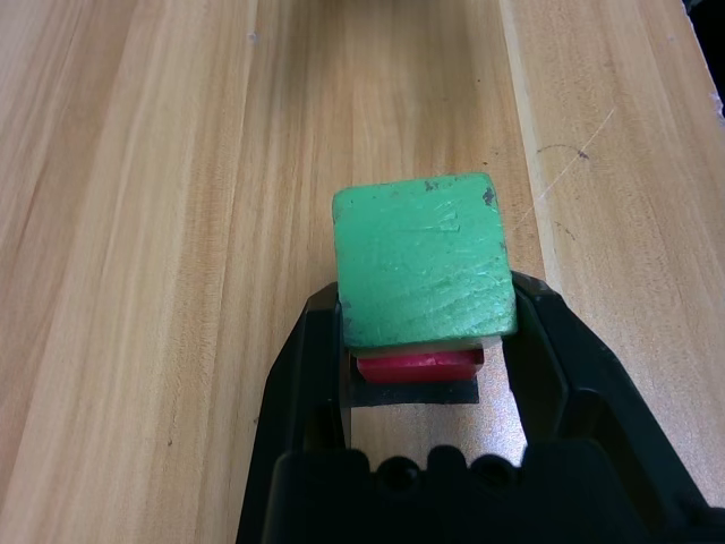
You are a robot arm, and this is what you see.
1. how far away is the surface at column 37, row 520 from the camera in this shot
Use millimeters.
Approximately 168mm.
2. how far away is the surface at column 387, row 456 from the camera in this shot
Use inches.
About 6.5in from the camera.
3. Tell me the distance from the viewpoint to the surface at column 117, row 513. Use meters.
Somewhere near 0.166m.
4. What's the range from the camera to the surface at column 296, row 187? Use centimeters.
Approximately 21.1cm.
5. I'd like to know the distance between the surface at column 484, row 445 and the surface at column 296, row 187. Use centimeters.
Approximately 13.7cm.
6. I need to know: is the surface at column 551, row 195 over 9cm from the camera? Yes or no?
yes
